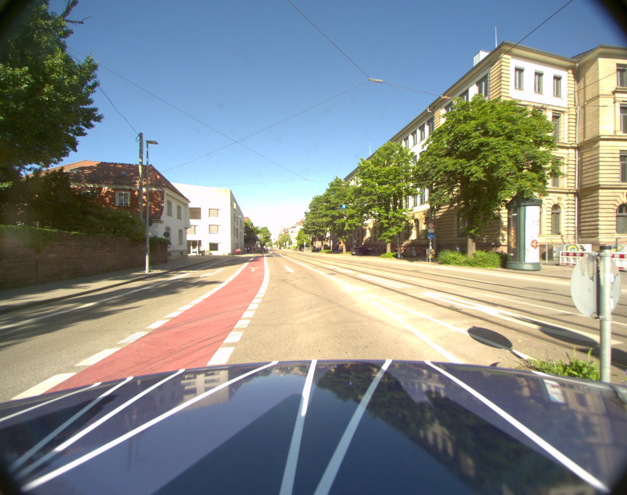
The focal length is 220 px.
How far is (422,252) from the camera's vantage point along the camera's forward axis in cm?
3020

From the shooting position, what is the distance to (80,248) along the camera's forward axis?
11.9 meters

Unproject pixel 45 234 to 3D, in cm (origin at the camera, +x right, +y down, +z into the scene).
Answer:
(-1209, -68, 988)

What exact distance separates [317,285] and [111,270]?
46.4 ft

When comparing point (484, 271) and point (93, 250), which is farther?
point (484, 271)

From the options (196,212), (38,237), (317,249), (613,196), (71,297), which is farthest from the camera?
(317,249)

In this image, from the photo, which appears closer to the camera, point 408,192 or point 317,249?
point 408,192

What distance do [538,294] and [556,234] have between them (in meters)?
22.8

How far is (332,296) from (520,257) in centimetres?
1372

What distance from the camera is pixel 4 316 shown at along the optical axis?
20.1 feet

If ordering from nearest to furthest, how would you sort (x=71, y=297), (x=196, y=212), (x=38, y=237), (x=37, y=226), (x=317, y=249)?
(x=71, y=297)
(x=38, y=237)
(x=37, y=226)
(x=196, y=212)
(x=317, y=249)

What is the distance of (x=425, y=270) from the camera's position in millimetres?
15160

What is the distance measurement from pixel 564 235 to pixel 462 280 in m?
21.5

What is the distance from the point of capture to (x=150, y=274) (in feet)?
46.5

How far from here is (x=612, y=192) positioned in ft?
66.7

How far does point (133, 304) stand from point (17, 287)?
20.3 feet

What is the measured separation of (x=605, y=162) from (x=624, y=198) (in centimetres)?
384

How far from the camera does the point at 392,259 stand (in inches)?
1011

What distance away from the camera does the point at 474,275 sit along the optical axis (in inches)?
503

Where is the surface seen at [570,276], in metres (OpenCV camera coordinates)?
(13.97, 1.43, 12.05)

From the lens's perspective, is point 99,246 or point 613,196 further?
point 613,196

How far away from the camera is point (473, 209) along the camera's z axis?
1685 cm

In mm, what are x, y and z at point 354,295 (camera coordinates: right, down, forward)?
(1386, 1574, 7586)
